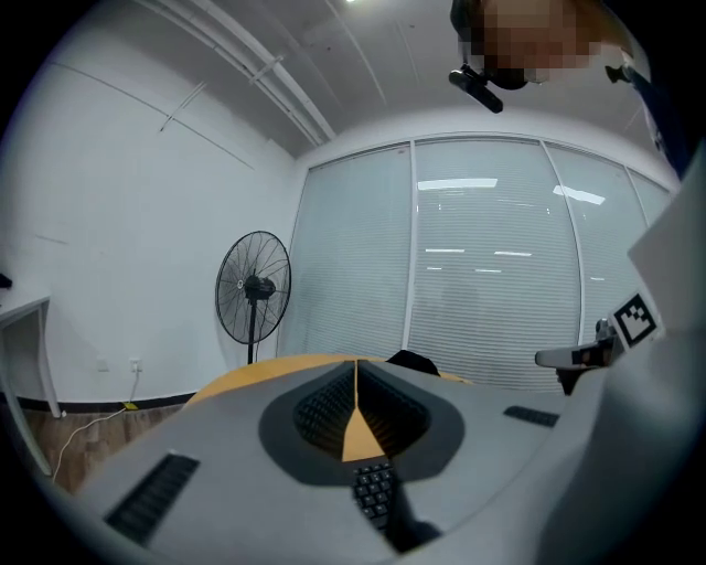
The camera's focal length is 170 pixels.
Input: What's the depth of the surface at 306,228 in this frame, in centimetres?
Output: 126.2 centimetres.
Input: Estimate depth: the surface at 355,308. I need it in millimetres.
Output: 1005 millimetres.
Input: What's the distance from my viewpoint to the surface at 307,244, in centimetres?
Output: 123.7 centimetres.
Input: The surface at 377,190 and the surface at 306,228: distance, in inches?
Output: 24.6 inches.
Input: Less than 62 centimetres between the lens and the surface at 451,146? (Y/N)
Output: N.
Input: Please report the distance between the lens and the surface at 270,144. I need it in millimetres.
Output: 1113 millimetres.
